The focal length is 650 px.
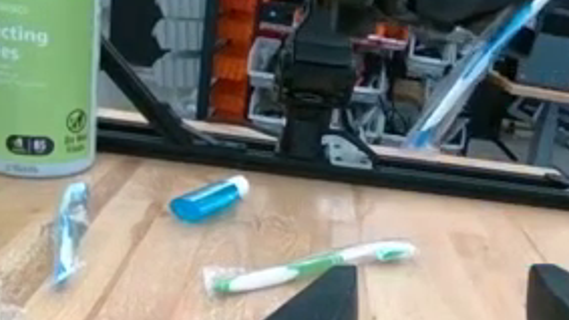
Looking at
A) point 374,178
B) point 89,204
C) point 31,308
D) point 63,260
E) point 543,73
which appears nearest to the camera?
point 31,308

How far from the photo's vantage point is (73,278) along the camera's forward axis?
0.489 meters

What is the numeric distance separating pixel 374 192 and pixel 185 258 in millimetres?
275

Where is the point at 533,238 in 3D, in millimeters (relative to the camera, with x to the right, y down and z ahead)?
(264, 83, 657)

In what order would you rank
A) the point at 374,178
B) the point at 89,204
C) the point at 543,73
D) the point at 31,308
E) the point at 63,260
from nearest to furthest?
the point at 31,308 → the point at 63,260 → the point at 89,204 → the point at 374,178 → the point at 543,73

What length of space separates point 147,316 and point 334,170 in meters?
0.357

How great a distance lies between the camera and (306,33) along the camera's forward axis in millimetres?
711

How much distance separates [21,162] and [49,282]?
21.4 cm

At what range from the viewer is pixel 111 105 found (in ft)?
2.724

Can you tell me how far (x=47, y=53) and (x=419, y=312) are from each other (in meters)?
0.408

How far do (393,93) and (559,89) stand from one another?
61.0 centimetres

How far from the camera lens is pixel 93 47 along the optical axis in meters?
0.670

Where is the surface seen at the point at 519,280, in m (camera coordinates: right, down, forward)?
(0.212, 0.108, 0.558)

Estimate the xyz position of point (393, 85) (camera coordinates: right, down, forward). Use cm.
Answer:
(41.0, -27.6, 239.7)

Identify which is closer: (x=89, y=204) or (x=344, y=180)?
(x=89, y=204)

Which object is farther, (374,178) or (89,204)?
(374,178)

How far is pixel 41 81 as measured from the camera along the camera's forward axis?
639 mm

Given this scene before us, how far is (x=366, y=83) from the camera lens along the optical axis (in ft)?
7.752

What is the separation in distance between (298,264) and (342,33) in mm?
203

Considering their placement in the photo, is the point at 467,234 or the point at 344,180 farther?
the point at 344,180

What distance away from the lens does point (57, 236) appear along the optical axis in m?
0.548

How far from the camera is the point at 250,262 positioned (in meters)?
0.542

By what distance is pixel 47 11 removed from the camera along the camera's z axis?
0.619 m
